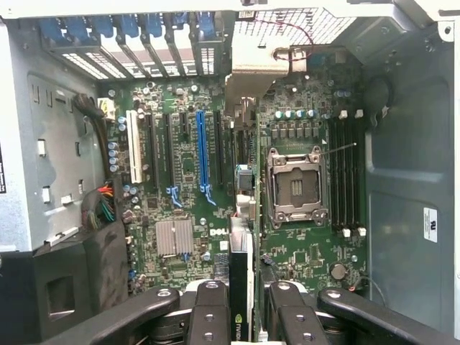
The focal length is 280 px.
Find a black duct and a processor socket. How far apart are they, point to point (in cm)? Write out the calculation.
Black duct: pixel (65, 288), depth ~ 22.5 cm
Processor socket: pixel (295, 187), depth ~ 35.8 cm
Gap across the image ~ 22.7 cm
Depth gap = 35.8 - 22.5 = 13.3 cm
Distance = sqrt(gap across the image**2 + depth gap**2) = sqrt(22.7**2 + 13.3**2) = 26.3 cm
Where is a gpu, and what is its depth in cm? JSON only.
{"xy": [242, 276], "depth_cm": 12.6}
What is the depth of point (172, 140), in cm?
34.7
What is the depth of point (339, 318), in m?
0.093
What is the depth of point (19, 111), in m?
0.204
